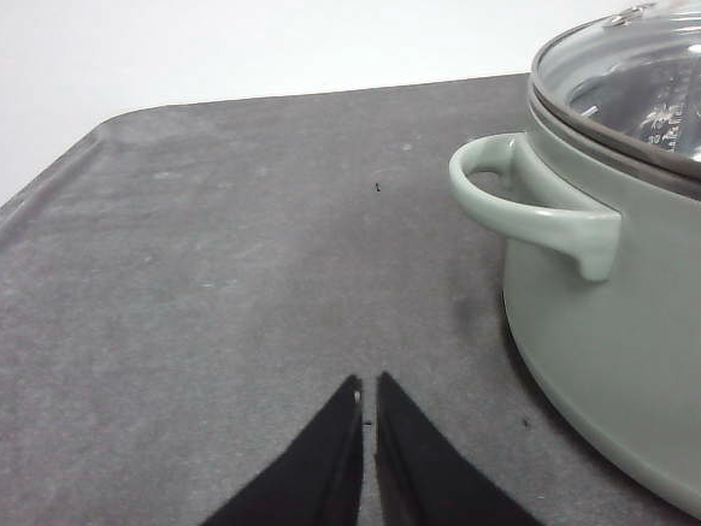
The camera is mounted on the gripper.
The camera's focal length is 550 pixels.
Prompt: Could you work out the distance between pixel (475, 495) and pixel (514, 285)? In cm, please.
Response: 18.7 centimetres

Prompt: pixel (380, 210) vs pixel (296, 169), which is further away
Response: The farther one is pixel (296, 169).

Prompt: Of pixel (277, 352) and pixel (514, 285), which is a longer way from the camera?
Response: Looks like pixel (277, 352).

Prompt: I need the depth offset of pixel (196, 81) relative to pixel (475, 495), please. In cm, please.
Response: About 63.7 centimetres.

